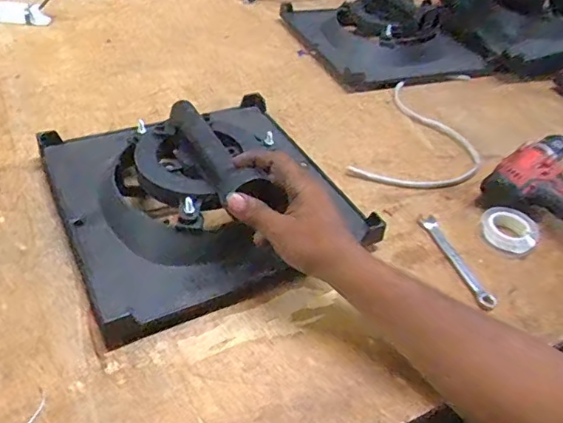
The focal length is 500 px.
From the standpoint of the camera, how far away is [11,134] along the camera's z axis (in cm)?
64.9

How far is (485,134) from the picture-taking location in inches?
32.78

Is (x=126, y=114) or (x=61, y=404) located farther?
(x=126, y=114)

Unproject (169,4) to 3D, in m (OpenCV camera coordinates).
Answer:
(-0.227, -0.419, 1.027)

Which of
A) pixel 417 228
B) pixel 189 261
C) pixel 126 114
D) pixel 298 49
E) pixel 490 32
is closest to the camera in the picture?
pixel 189 261

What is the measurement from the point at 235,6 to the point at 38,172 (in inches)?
23.95

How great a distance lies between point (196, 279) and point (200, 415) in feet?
0.418

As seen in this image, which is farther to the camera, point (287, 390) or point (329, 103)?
point (329, 103)

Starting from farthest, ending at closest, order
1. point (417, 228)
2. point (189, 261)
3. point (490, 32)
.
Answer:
1. point (490, 32)
2. point (417, 228)
3. point (189, 261)

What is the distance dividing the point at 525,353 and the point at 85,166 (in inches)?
19.09

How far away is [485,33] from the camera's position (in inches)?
39.32

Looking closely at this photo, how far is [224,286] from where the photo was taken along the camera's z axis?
477mm

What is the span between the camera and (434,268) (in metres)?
0.535

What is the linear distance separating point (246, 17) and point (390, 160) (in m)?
0.493

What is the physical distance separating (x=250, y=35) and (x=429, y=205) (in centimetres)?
51.1

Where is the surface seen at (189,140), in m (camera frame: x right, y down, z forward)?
(-0.096, -0.074, 0.526)

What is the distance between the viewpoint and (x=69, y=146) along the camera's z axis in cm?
61.2

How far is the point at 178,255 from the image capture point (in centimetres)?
48.4

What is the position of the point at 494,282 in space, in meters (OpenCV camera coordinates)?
(0.223, 0.074, 0.531)

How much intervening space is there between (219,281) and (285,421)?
0.143 m

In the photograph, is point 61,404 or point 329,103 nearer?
point 61,404

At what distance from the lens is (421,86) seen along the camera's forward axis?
83.4cm

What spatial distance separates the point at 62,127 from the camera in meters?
0.663
